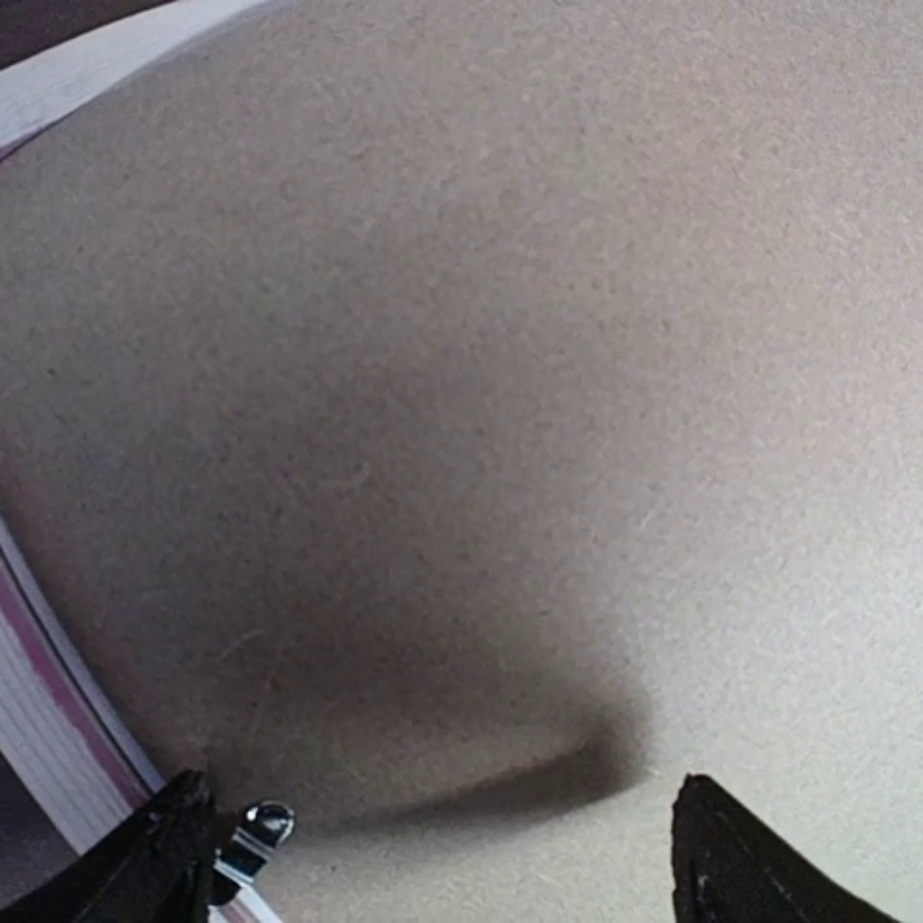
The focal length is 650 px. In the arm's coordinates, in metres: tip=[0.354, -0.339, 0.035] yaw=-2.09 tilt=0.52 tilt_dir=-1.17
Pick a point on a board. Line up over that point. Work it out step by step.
Board: at (539, 385)
Where the gripper would land: (436, 802)
Gap right in the image ≈ 0.012 m
Gap up in the image ≈ 0.067 m
Image right, in the arm's axes = (cos(yaw), sin(yaw)) = (cos(-2.09), sin(-2.09)) = (-0.496, -0.868)
Image up, in the arm's axes = (-sin(yaw), cos(yaw)) = (0.868, -0.496)
Move = gap right × image right + gap up × image up = 0.012 × (-0.496, -0.868) + 0.067 × (0.868, -0.496) = (0.052, -0.044) m
Target = tip + move = (0.354, -0.339) + (0.052, -0.044) = (0.406, -0.383) m
Distance to move = √(0.052² + (-0.044)²) = 0.068 m
Lined up to begin with (within 0.02 m)? 0.068 ≥ 0.02, so no
